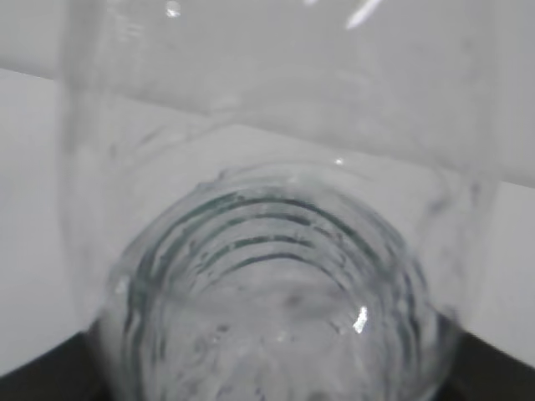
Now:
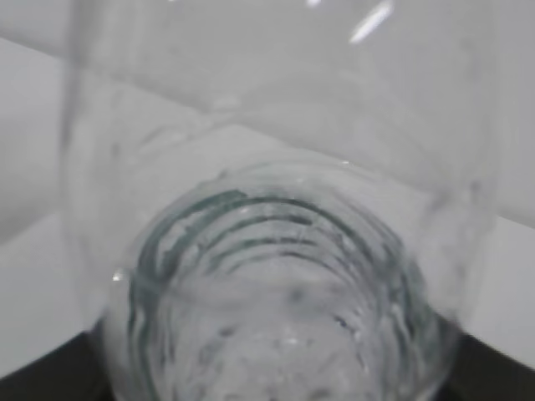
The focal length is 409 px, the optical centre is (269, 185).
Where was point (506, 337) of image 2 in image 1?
[505, 294]
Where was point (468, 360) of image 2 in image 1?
on the gripper
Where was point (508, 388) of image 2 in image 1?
on the gripper
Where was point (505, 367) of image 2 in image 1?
on the gripper
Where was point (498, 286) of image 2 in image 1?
[490, 243]
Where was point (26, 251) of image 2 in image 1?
out of view
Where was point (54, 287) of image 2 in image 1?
[3, 300]
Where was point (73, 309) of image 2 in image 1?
[25, 321]
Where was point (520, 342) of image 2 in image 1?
[520, 298]
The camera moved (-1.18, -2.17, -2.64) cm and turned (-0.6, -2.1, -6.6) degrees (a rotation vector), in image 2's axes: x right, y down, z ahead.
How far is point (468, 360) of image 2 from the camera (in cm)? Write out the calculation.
Same point in image 1: it moves with the camera, so can't triangulate
Depth ≈ 7.0 cm
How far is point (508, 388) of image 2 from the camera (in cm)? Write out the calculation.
Same point in image 1: it moves with the camera, so can't triangulate
Depth ≈ 6.1 cm
